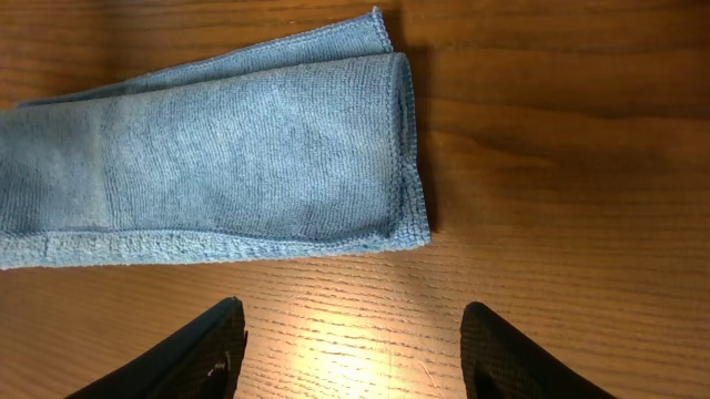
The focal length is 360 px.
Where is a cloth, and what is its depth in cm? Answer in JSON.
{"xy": [235, 156], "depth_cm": 18.2}
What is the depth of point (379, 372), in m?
0.17
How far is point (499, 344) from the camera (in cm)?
7.1
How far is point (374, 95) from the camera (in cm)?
14.7
